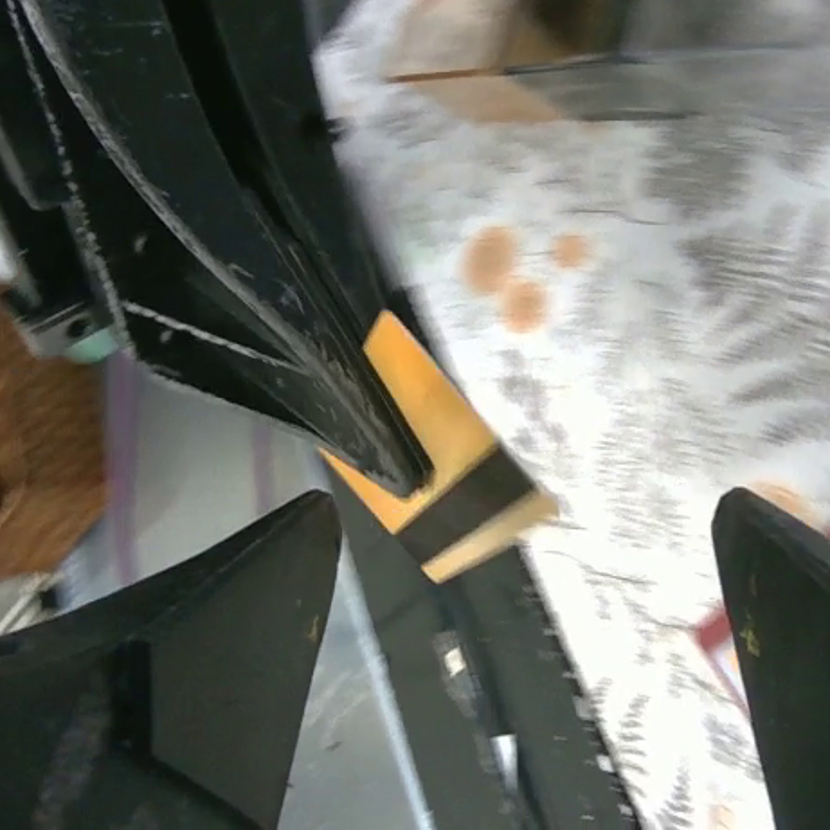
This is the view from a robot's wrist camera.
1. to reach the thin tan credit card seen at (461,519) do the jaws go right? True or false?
False
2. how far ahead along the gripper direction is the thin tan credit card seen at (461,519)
1.5 cm
